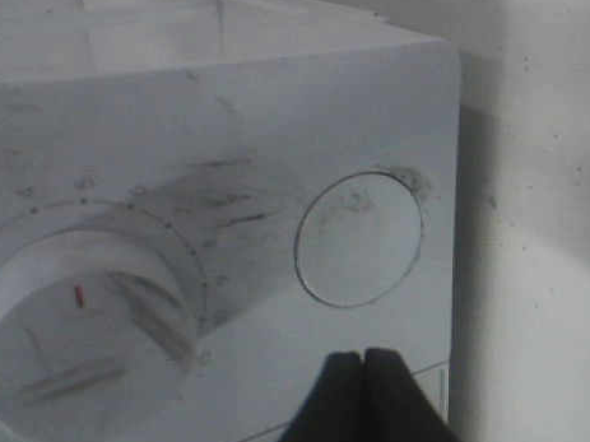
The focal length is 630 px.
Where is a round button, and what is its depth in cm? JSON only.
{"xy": [359, 240], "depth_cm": 15.5}
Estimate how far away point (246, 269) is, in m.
0.14
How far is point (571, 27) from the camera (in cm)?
14.5
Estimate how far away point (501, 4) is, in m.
0.16
